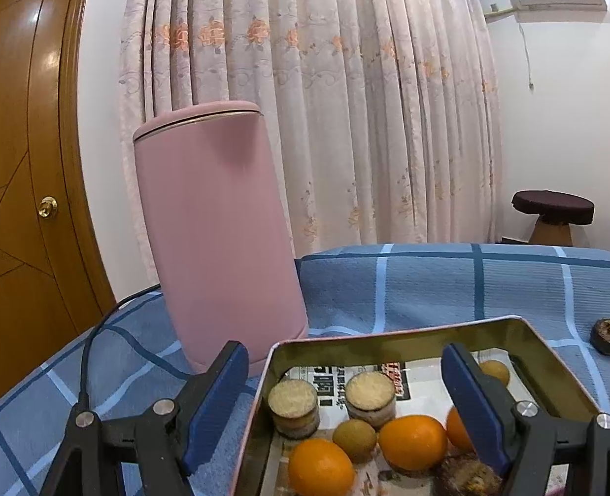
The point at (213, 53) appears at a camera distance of 75.5 centimeters.
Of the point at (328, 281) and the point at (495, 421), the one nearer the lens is the point at (495, 421).
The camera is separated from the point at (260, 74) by 84.5 centimeters.
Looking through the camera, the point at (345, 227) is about 120.4 centimeters away.
